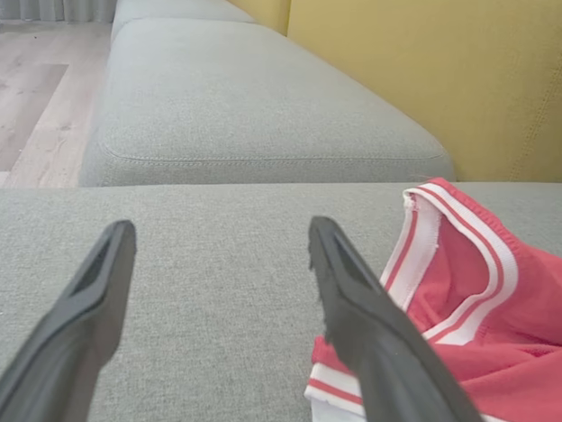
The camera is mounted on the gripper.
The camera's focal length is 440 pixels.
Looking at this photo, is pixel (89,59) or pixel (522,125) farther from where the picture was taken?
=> Pixel (89,59)
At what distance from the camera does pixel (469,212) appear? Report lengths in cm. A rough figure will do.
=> 28 cm
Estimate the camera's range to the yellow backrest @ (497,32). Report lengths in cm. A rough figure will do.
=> 68 cm
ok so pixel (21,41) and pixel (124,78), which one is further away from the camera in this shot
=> Pixel (21,41)
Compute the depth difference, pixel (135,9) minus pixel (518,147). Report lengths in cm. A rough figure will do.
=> 100 cm
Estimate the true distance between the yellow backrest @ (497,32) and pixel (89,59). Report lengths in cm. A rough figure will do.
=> 215 cm
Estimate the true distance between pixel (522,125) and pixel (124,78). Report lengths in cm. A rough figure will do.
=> 66 cm
